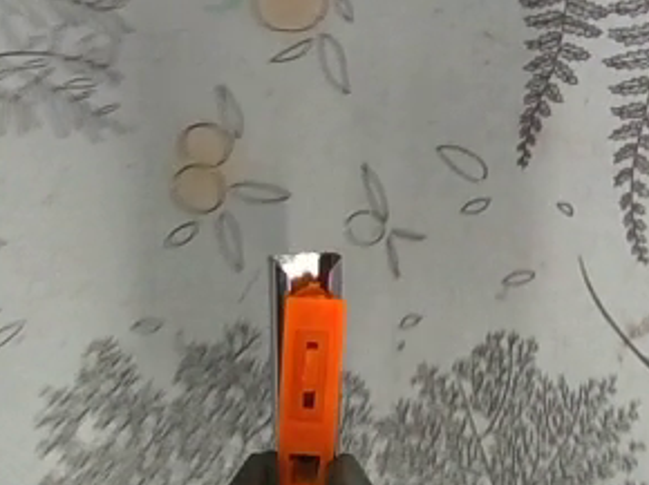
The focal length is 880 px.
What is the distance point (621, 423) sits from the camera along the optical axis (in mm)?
165

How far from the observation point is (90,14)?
0.523ft

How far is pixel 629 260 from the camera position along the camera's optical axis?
16.0 cm

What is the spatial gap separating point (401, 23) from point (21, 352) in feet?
0.31

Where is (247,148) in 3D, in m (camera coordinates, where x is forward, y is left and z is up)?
(0.161, 0.014, 0.016)

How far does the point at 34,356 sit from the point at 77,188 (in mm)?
35

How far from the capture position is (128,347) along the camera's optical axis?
0.17m

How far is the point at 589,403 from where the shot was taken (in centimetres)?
16.5

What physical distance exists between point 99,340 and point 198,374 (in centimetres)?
2.0

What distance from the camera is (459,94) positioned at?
0.516 feet

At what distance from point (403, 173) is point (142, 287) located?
53mm

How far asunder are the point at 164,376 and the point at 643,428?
3.65 inches

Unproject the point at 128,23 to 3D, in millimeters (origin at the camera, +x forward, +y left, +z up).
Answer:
(159, 34, 38)

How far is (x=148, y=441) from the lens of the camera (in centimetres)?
17.2

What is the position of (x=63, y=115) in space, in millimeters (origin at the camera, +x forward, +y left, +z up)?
(162, 47, 23)

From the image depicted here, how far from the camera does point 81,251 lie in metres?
0.17

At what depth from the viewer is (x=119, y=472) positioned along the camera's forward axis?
0.17 metres

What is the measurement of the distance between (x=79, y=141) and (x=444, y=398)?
83 millimetres
